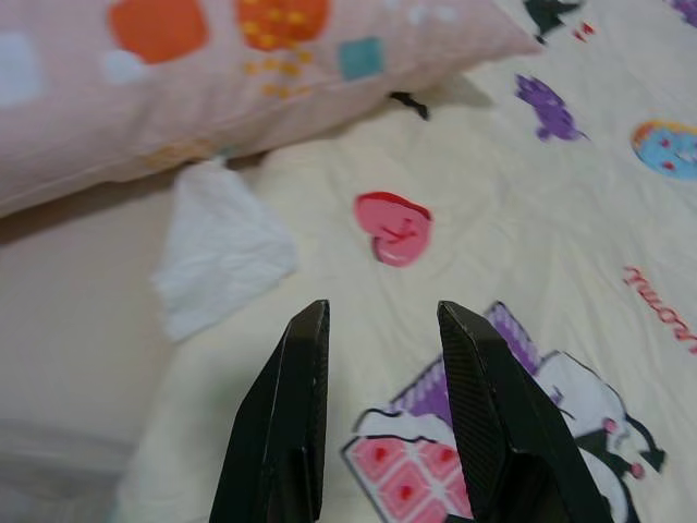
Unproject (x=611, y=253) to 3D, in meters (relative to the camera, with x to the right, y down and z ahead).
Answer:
(0.264, -0.005, 0.433)

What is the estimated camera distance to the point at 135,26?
27.9 cm

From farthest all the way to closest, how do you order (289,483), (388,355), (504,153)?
(504,153)
(388,355)
(289,483)

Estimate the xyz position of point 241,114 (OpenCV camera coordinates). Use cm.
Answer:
(-8.0, -10.6, 32.0)

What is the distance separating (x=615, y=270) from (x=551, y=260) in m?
0.08

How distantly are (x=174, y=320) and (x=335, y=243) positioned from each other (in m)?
0.13

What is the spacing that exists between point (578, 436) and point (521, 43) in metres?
0.33

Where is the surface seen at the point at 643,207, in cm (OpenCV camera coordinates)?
(32.7, -5.6, 47.9)

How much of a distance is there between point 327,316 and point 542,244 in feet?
1.18

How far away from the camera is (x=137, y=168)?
0.32 meters

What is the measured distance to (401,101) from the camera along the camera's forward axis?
1.415 feet

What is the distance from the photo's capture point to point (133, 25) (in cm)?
27.9

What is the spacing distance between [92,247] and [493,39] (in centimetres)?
37.3

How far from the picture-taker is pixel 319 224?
34.6 centimetres

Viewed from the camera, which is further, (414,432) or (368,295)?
(368,295)

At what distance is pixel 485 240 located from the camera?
0.39 metres

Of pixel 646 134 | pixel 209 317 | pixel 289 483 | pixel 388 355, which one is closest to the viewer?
pixel 289 483

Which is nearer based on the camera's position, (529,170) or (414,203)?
(414,203)

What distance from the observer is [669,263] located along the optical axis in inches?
17.49

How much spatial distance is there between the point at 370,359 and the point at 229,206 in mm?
154

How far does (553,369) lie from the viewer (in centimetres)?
35.7

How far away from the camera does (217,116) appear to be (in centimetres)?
31.2

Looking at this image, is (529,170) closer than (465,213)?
No
